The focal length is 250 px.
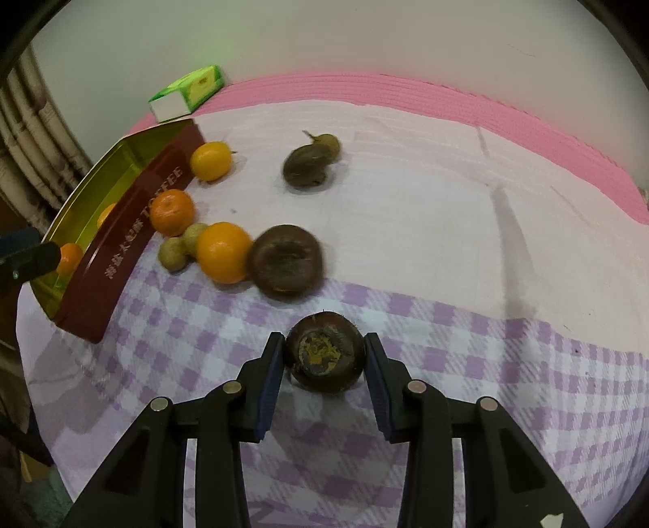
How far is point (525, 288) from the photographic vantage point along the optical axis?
0.12 meters

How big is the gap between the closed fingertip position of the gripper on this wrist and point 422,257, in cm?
7.6

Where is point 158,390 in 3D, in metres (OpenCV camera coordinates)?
(-0.100, 0.070, 0.117)

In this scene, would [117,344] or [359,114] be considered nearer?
[117,344]

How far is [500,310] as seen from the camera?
0.387ft

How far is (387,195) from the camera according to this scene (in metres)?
0.17

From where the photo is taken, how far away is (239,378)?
82 mm

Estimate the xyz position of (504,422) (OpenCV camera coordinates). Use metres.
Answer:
(0.055, 0.045, 0.050)

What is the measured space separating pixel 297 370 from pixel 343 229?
93 millimetres

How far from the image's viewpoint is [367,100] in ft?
0.82

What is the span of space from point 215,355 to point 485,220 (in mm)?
198

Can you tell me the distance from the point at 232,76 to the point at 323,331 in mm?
520

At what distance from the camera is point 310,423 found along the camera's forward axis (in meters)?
0.10

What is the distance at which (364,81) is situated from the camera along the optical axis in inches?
11.29

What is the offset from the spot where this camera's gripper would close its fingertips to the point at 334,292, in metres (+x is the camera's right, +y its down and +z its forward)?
(0.006, -0.027, 0.007)

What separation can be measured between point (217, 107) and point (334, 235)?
0.34m

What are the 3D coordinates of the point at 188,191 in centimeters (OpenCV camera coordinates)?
(-12.4, -7.7, 19.8)

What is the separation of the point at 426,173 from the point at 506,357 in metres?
0.15

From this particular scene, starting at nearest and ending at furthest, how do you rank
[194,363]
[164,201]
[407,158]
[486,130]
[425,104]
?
[194,363] → [164,201] → [407,158] → [486,130] → [425,104]

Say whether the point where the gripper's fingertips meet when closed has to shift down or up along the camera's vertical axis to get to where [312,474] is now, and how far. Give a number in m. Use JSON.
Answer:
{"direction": "down", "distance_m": 0.059}

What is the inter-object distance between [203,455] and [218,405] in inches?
0.82

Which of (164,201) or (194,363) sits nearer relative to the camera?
(194,363)

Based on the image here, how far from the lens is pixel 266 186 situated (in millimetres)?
185

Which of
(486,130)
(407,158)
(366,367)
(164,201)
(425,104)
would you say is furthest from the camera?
(425,104)

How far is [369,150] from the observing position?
196 mm

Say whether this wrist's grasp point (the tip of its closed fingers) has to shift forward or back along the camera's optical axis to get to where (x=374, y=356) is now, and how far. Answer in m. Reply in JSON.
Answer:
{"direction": "back", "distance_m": 0.035}

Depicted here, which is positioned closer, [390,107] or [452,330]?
[452,330]
